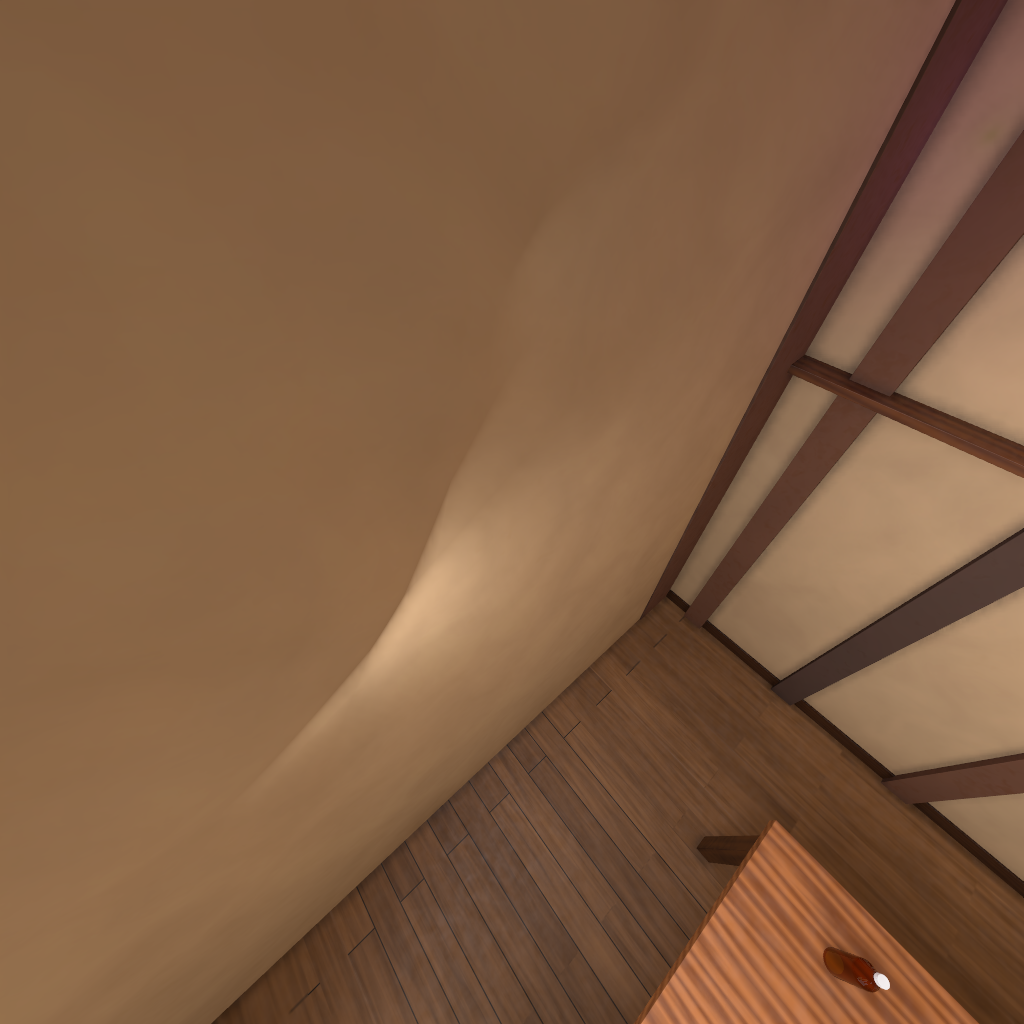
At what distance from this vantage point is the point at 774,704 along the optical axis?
7.826 ft

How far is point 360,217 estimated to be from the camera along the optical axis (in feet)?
1.100

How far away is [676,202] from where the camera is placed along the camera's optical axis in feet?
1.856

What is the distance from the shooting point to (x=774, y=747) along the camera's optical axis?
225.4 centimetres

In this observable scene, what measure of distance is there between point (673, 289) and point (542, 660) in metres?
1.368

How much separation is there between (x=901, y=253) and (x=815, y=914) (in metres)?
1.970

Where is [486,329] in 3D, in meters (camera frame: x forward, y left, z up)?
(0.485, 0.030, 0.212)

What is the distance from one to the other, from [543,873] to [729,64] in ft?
8.742

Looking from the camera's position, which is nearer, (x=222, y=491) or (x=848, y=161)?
(x=222, y=491)

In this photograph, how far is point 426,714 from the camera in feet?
3.774

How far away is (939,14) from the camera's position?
0.710 metres

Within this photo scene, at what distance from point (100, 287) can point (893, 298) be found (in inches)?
66.02

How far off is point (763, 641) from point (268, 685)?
8.162 ft

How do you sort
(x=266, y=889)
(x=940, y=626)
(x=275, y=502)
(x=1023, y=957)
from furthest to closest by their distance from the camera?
(x=1023, y=957) > (x=940, y=626) > (x=266, y=889) > (x=275, y=502)

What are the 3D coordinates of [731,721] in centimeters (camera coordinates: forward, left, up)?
(233.7, -122.7, -117.1)

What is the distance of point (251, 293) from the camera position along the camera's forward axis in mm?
319

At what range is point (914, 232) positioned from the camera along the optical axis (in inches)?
42.45

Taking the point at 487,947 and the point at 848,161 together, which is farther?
the point at 487,947

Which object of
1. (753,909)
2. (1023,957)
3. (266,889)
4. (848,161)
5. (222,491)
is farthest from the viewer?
(1023,957)

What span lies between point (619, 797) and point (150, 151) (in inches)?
103.72

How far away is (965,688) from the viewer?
1590mm

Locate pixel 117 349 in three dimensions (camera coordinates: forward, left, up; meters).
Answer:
(0.288, 0.272, 0.112)

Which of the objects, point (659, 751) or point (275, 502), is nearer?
point (275, 502)
